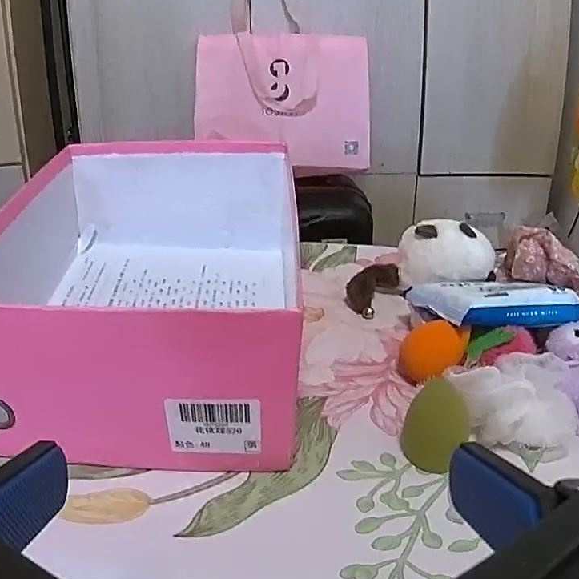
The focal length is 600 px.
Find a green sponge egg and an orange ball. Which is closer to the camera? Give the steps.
Green sponge egg: at (438, 427), depth: about 32.0 cm
Orange ball: at (434, 348), depth: about 37.7 cm
Depths: 32.0 < 37.7
Closer to the camera: green sponge egg
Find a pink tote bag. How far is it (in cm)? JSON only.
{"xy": [286, 94], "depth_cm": 100.6}
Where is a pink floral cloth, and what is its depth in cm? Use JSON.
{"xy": [542, 255], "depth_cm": 42.6}
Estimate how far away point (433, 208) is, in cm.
125.8
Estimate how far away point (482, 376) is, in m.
0.331
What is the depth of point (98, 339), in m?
0.281
